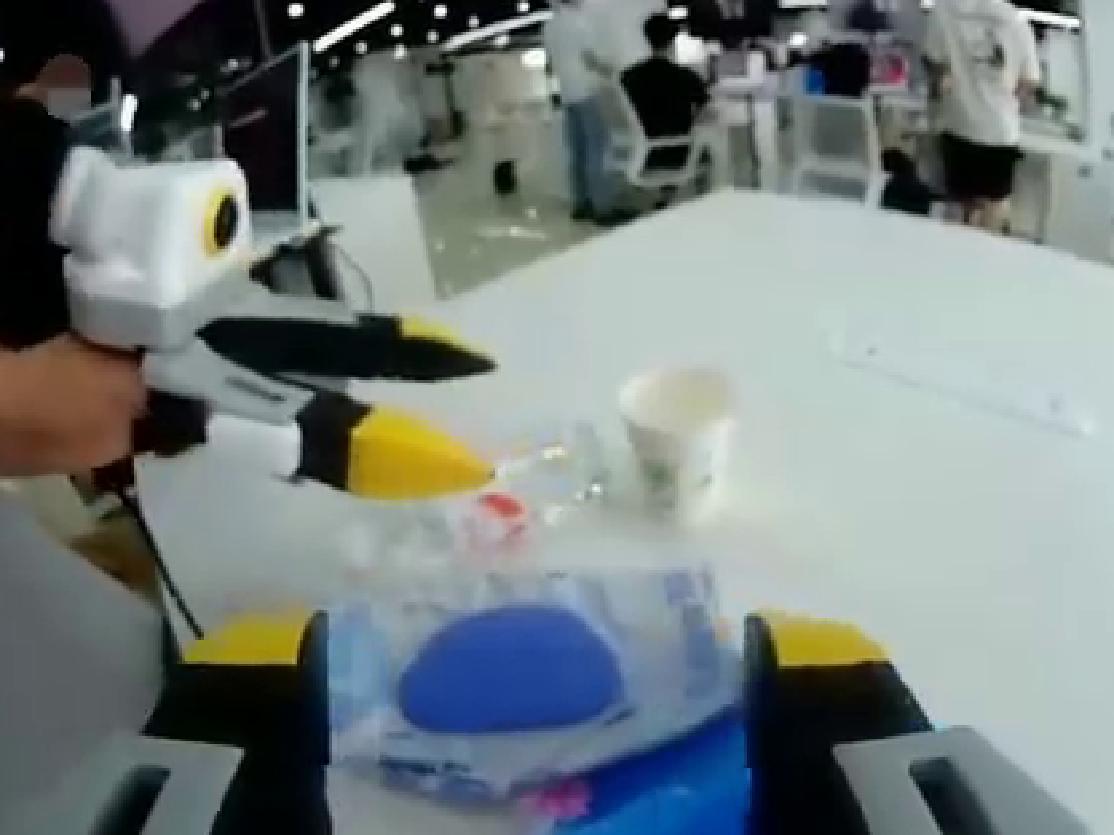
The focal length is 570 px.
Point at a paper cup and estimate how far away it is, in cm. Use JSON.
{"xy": [676, 410], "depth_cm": 34.2}
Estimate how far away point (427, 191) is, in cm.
498.1
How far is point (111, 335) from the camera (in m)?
0.17
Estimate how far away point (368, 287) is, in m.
2.02
